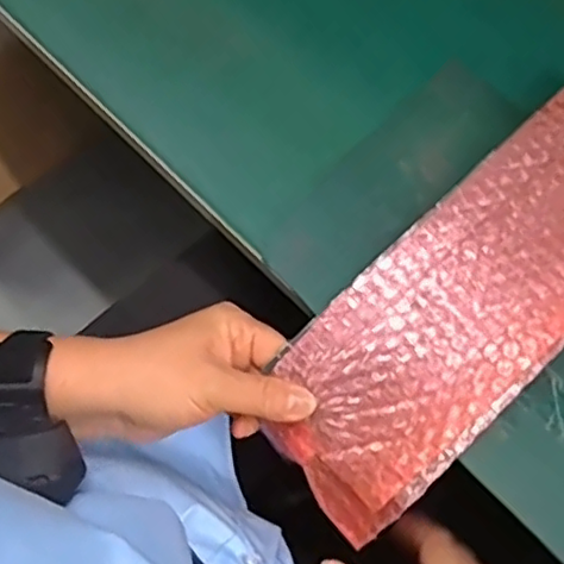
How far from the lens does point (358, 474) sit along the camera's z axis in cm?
39.0

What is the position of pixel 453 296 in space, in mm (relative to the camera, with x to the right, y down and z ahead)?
(96, 6, 402)

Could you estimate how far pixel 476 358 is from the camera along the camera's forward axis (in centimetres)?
39.5

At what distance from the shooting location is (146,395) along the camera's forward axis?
38.7 centimetres

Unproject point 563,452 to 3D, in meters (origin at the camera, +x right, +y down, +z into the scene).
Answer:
(0.154, 0.090, 0.405)

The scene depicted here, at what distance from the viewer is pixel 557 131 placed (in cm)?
41.7

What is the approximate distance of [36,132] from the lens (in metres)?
0.947

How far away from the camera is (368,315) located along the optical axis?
40.5 cm

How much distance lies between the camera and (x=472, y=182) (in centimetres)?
41.8

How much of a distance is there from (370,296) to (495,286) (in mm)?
70

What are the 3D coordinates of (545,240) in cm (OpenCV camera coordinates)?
(14.9, -2.6, 40.5)

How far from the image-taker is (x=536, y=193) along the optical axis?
0.412 m

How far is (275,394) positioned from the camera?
15.49 inches
